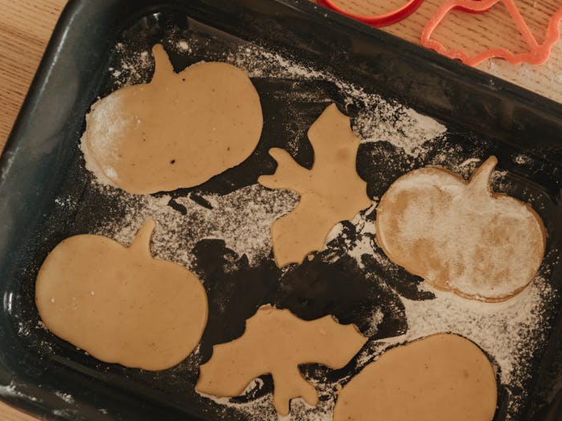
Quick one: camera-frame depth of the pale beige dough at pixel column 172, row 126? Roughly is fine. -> about 40cm
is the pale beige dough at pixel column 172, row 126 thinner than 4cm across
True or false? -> false
